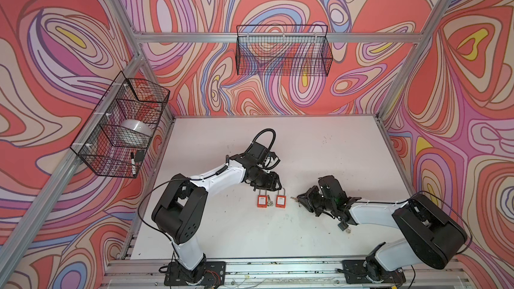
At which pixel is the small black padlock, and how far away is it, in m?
(343, 225), 0.850 m
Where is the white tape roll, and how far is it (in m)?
(138, 133), 0.716 m
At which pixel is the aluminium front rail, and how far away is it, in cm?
(136, 274), 75.3 cm
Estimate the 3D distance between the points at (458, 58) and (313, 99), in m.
0.608
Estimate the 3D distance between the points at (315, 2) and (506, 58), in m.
0.621
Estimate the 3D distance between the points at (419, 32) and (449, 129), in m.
0.437
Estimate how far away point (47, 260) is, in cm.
55.5
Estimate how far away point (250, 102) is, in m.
1.210
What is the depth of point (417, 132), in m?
0.983
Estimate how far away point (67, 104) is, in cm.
62.3
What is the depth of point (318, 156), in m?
1.063
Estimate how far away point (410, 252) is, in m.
0.507
